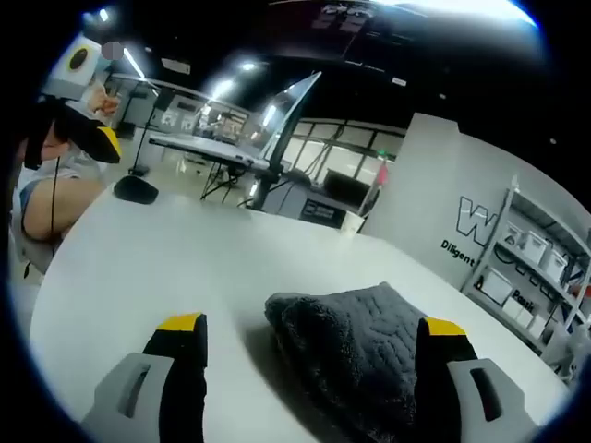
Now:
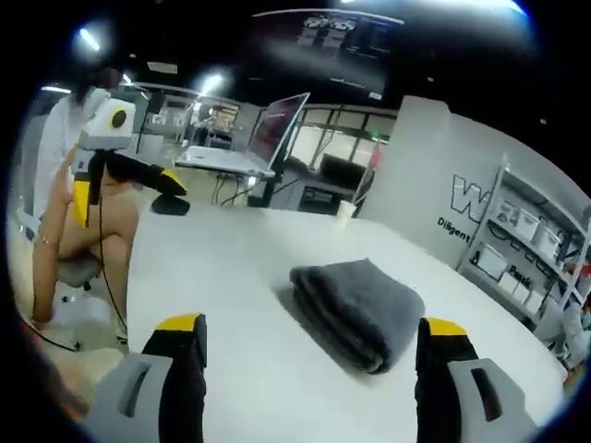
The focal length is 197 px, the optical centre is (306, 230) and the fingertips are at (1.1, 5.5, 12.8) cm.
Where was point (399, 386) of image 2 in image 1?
out of view
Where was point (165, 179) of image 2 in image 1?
[101, 137]
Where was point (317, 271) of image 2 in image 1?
[313, 306]
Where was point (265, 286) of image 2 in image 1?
[227, 317]
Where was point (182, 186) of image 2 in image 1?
[115, 148]
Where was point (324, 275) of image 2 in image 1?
[325, 313]
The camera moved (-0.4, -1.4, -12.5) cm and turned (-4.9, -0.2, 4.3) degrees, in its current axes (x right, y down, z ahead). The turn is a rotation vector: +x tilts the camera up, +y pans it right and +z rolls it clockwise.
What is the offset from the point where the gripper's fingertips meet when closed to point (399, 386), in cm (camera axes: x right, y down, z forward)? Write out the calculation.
In image 1: out of view, so can't triangulate
Estimated depth ≈ 17.5 cm
Right of the camera ≈ 12.3 cm
Down from the camera ≈ 20.6 cm
From the fingertips = (right, down, depth) − fingertips = (12.3, 20.6, 17.5) − (1.1, 5.5, 12.8) = (11.2, 15.1, 4.7) cm
Would the fingertips close on that exact spot? no
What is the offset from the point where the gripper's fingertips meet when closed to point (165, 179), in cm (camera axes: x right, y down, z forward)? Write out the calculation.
In image 1: (101, 137)
Lens distortion: too large to triangulate
Estimated depth ≈ 19.8 cm
Right of the camera ≈ -18.0 cm
Down from the camera ≈ -6.5 cm
From the fingertips = (right, down, depth) − fingertips = (-18.0, -6.5, 19.8) − (1.1, 5.5, 12.8) = (-19.1, -12.0, 7.0) cm
Would the fingertips close on that exact spot? no
